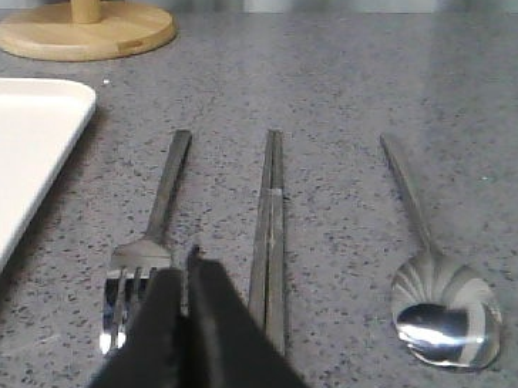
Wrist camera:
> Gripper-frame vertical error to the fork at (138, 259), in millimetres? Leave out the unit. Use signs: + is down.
69
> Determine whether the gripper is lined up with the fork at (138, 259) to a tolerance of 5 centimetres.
No.
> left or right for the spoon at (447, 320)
right
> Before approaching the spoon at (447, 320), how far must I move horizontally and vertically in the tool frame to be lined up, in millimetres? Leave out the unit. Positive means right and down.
91, 79
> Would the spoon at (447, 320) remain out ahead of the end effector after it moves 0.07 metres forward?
Yes.
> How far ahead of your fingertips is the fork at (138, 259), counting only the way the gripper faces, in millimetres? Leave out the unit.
131
